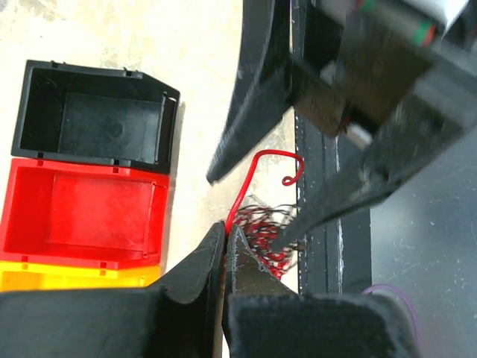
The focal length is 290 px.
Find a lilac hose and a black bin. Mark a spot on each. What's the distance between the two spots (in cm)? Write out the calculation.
Lilac hose: at (381, 286), depth ≈ 43.1 cm
Black bin: at (83, 115), depth ≈ 42.4 cm
Difference across the image ≈ 51.0 cm
Depth difference = 43.1 - 42.4 = 0.7 cm
Straight-line distance = √(difference across the image² + depth difference²) = √(51.0² + 0.7²) = 51.0 cm
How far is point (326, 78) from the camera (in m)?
0.154
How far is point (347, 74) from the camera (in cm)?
13.7
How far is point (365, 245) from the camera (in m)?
0.435
